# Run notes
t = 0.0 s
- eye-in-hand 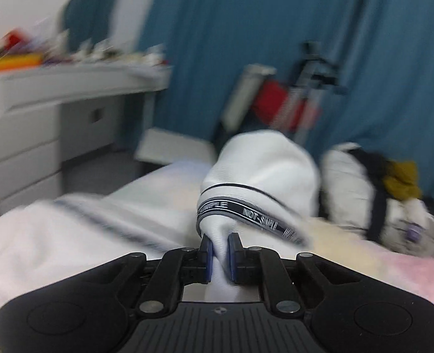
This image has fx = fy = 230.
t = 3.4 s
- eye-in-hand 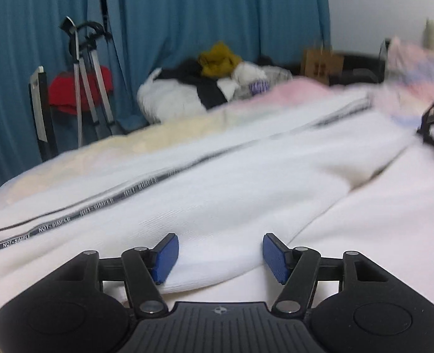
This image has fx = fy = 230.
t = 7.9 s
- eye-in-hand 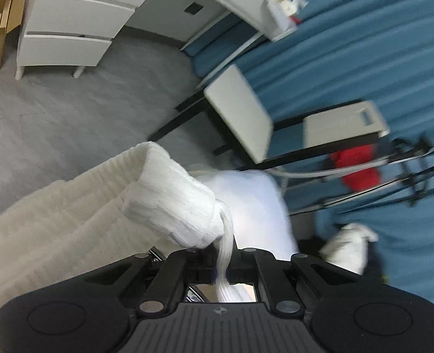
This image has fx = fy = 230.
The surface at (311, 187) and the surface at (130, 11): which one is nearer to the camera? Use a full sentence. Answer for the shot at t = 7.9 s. Between the surface at (311, 187) and the surface at (130, 11), the one closer to the camera is the surface at (130, 11).
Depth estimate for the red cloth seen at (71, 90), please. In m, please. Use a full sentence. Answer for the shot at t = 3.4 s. Along the camera's viewing axis, the red cloth seen at (71, 90) is 1.10 metres out.
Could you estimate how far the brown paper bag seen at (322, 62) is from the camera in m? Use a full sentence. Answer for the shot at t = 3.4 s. Along the camera's viewing axis, the brown paper bag seen at (322, 62) is 1.49 metres out.
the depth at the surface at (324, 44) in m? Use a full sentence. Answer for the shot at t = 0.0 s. The estimated depth of the surface at (324, 44) from the camera is 1.18 metres.
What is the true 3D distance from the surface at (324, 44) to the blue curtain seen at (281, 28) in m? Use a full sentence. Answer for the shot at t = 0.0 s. The estimated distance from the blue curtain seen at (281, 28) to the surface at (324, 44) is 0.29 metres.
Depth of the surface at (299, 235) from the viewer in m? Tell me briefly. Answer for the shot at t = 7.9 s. The surface at (299, 235) is at a depth of 1.35 metres.
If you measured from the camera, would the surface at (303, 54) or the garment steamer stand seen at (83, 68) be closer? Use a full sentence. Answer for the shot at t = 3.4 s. Measured from the camera, the closer of the surface at (303, 54) and the garment steamer stand seen at (83, 68) is the garment steamer stand seen at (83, 68).
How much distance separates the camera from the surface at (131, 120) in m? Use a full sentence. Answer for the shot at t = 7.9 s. The surface at (131, 120) lies at roughly 1.13 metres from the camera.
